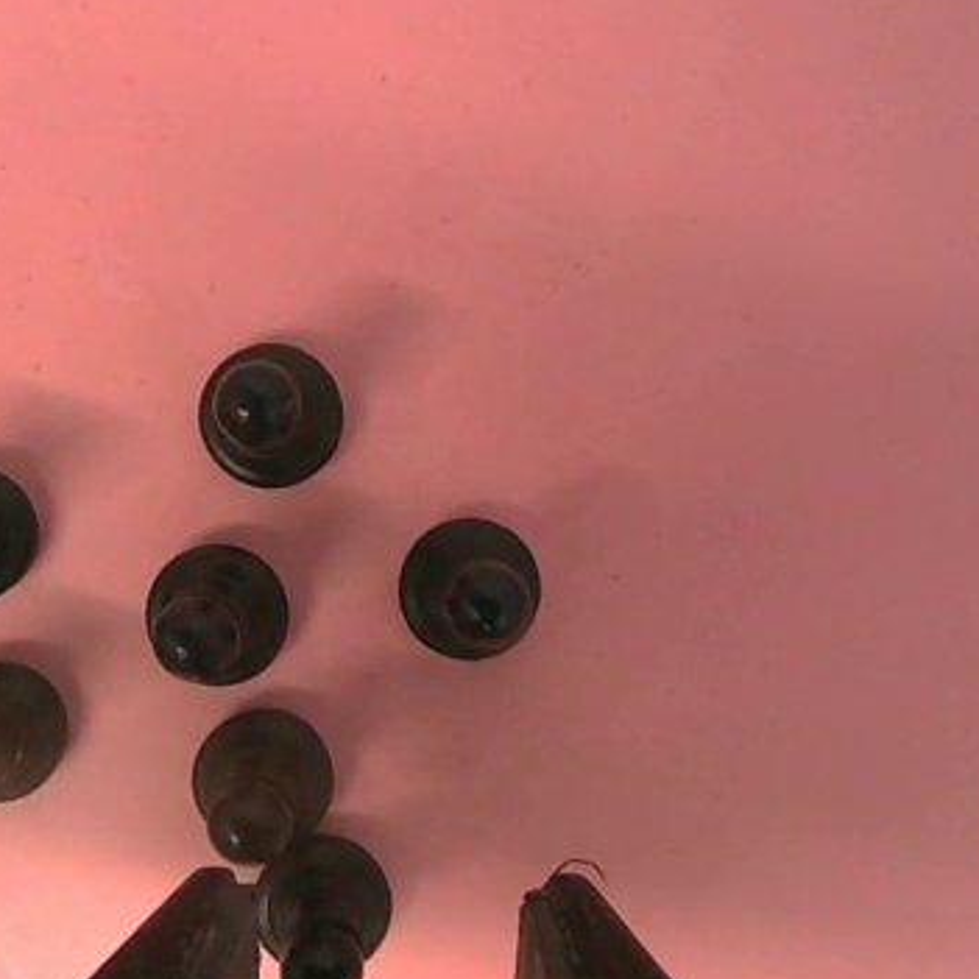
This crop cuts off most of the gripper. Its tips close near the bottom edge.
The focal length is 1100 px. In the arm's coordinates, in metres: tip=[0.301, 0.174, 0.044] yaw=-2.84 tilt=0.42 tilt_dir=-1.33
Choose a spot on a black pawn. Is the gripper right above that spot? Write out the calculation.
Black pawn: pixel (322, 916)
Spot straight below the gripper: (393, 833)
Gap right in the image ≈ -0.008 m
Gap up in the image ≈ -0.005 m
Image right, in the arm's axes = (cos(yaw), sin(yaw)) = (cos(-2.84), sin(-2.84)) = (-0.955, -0.297)
Image up, in the arm's axes = (-sin(yaw), cos(yaw)) = (0.297, -0.955)
Move = gap right × image right + gap up × image up = -0.008 × (-0.955, -0.297) + (-0.005) × (0.297, -0.955) = (0.006, 0.007) m
Goal = tip + move = (0.301, 0.174) + (0.006, 0.007) = (0.307, 0.181) m
Length of the move = √(0.006² + 0.007²) = 0.009 m
Lined up (within 0.02 m)? 0.009 < 0.02, so yes
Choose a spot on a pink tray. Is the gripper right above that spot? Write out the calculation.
Pink tray: pixel (748, 299)
Spot straight below the gripper: (393, 833)
Gap right in the image ≈ 0.040 m
Gap up in the image ≈ 0.061 m
Image right, in the arm's axes = (cos(yaw), sin(yaw)) = (cos(-2.84), sin(-2.84)) = (-0.955, -0.297)
Image up, in the arm's axes = (-sin(yaw), cos(yaw)) = (0.297, -0.955)
Move = gap right × image right + gap up × image up = 0.040 × (-0.955, -0.297) + 0.061 × (0.297, -0.955) = (-0.020, -0.070) m
Goal = tip + move = (0.301, 0.174) + (-0.020, -0.070) = (0.281, 0.104) m
Length of the move = √((-0.020)² + (-0.070)²) = 0.073 m
Lined up (within 0.02 m)? 0.073 ≥ 0.02, so no
